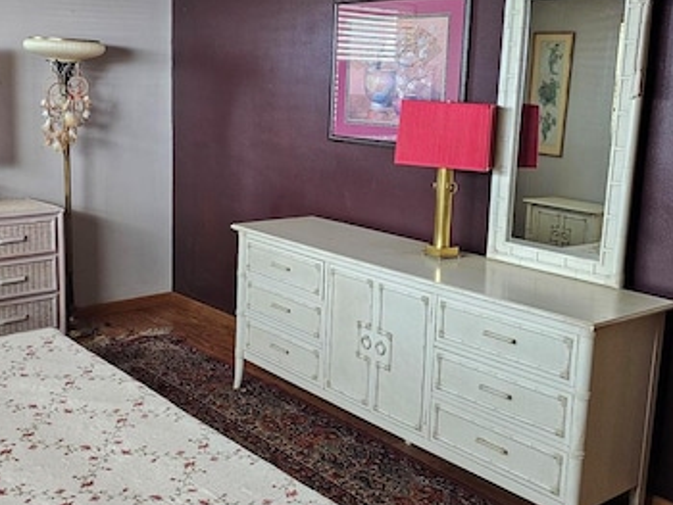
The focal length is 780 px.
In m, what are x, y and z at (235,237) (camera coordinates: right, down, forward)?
(-0.61, -0.09, 4.66)

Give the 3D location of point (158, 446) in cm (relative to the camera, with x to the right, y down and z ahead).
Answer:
(-43, 47, 190)

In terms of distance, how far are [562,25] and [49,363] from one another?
2132mm

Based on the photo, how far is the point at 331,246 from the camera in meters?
3.32

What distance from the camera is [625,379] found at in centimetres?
257

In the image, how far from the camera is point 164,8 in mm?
4844

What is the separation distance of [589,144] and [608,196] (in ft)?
0.67

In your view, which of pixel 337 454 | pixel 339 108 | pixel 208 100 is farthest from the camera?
pixel 208 100

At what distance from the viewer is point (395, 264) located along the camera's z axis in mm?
3061

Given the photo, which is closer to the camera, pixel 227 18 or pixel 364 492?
pixel 364 492

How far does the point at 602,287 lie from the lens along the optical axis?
2.81 m

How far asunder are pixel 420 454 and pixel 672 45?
1.81 meters

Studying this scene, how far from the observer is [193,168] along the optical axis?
4.91 m

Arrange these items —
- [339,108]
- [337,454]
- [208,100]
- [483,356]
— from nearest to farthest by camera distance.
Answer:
[483,356], [337,454], [339,108], [208,100]

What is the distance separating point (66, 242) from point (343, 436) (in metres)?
2.09

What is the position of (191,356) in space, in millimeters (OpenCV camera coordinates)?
(-789, 560, 4240)

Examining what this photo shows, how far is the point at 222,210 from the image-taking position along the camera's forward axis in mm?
4736

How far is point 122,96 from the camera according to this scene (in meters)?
4.74

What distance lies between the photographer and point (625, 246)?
279cm

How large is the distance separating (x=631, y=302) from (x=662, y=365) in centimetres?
30

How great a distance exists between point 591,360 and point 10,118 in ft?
11.1

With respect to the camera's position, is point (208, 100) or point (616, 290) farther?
point (208, 100)

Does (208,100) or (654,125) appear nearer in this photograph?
(654,125)
